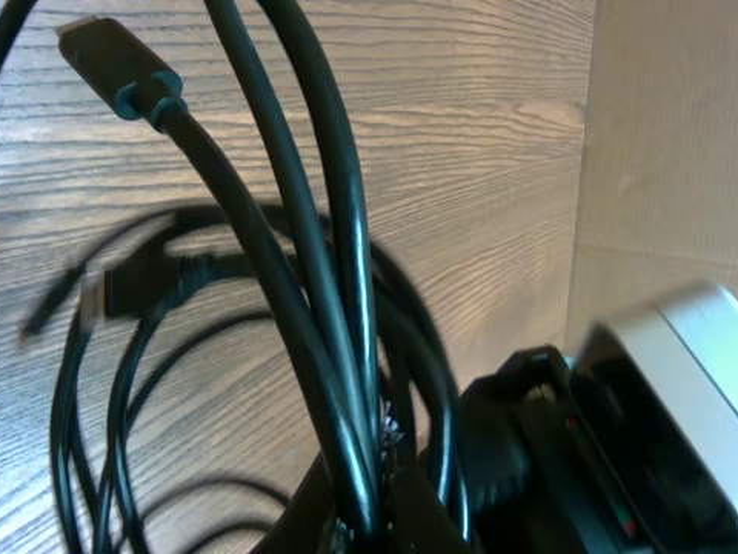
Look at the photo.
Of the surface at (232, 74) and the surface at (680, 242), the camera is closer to the surface at (232, 74).
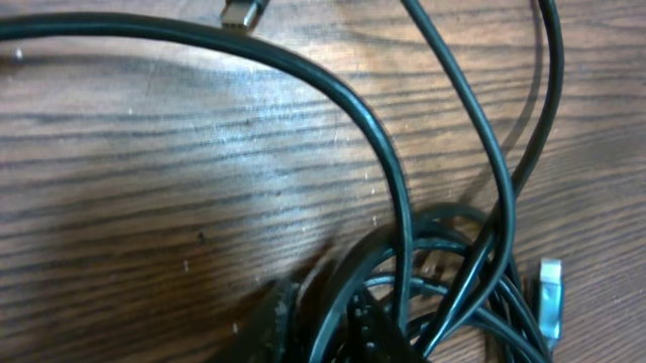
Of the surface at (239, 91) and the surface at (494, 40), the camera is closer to the surface at (239, 91).
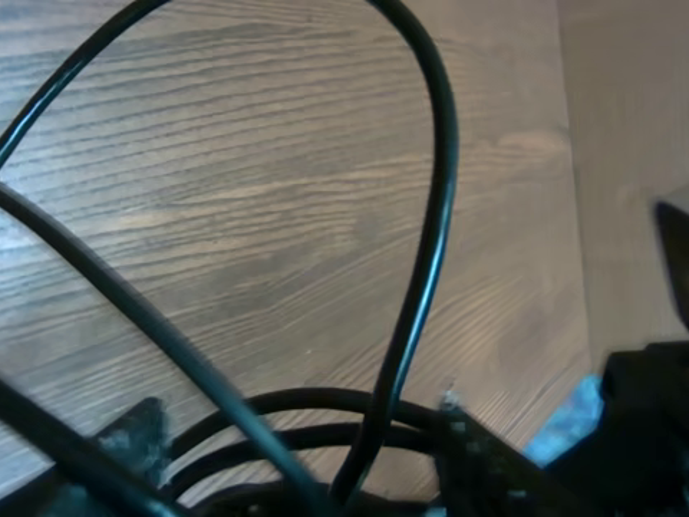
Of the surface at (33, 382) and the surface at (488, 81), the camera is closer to the surface at (33, 382).
